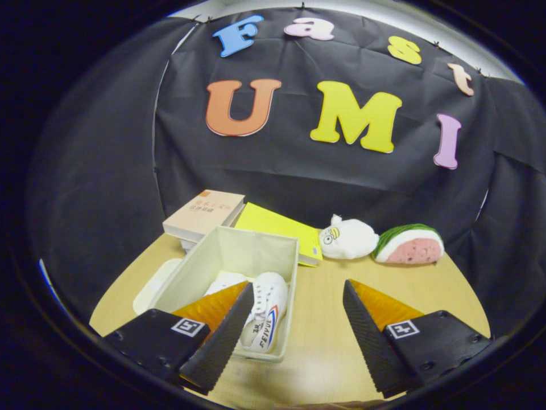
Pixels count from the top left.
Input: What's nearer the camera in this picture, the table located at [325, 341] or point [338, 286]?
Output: Pretty sure it's the table located at [325, 341].
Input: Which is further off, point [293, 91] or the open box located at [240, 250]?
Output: Point [293, 91] sits farther back.
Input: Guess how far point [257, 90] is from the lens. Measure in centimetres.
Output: About 57.0 centimetres from the camera.
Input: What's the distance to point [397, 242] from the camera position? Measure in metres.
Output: Roughly 0.452 metres.
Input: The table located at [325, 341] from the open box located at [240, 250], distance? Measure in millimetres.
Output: They're about 294 millimetres apart.
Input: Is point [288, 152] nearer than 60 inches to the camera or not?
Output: yes
